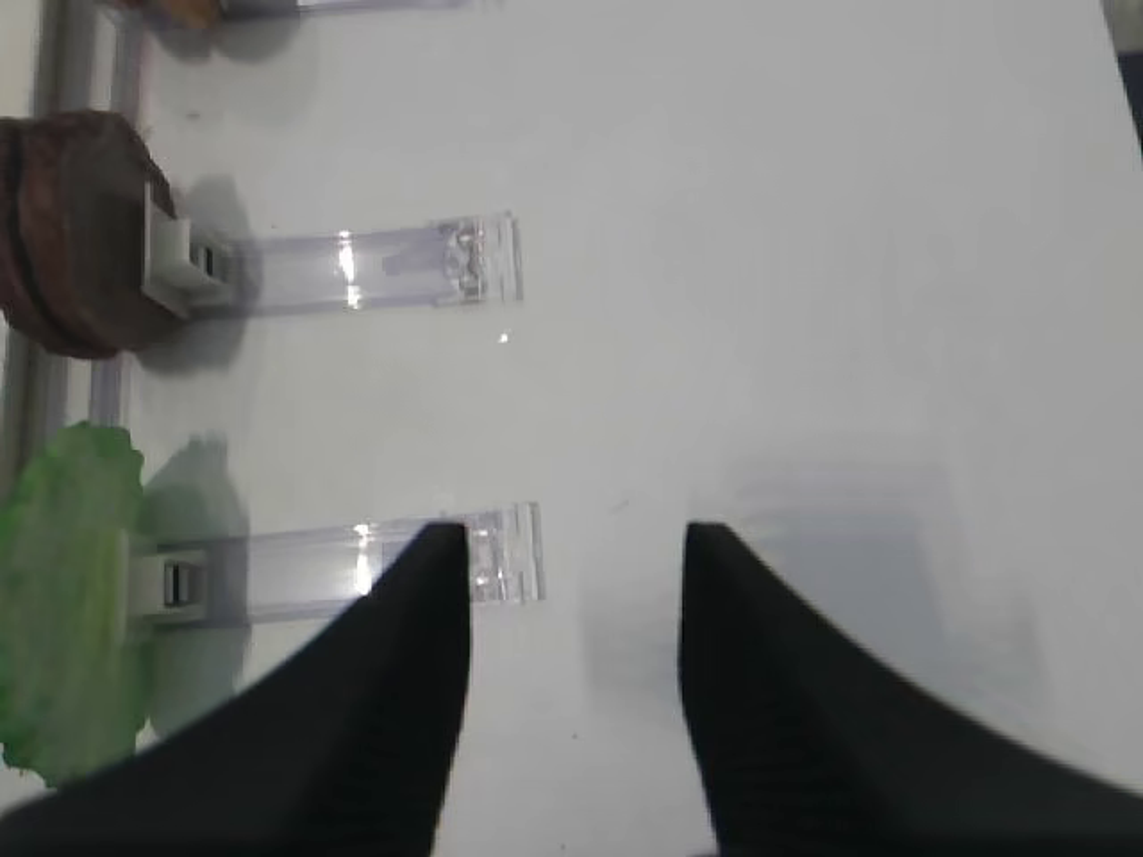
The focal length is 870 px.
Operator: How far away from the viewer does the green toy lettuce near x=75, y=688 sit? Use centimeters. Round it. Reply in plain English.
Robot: About 27 cm from the camera.
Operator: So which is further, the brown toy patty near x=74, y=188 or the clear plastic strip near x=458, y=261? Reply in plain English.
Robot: The clear plastic strip is the more distant one.
